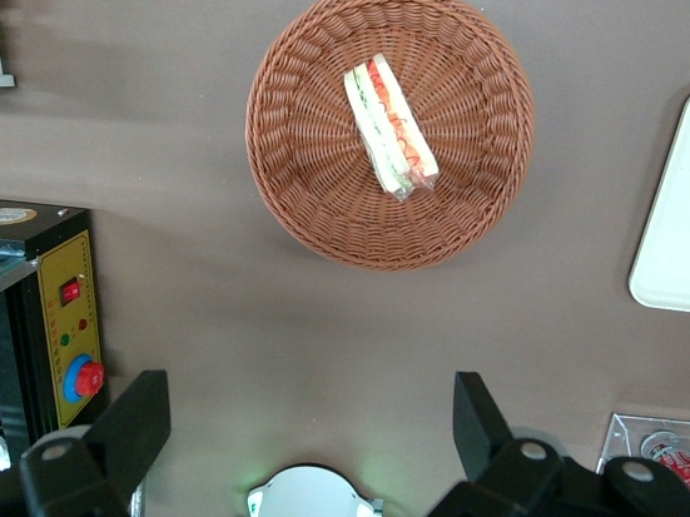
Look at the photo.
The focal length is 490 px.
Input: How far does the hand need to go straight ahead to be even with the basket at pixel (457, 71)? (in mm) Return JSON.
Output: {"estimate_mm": 375}
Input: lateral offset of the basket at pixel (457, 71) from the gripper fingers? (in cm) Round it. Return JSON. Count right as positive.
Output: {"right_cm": 13}
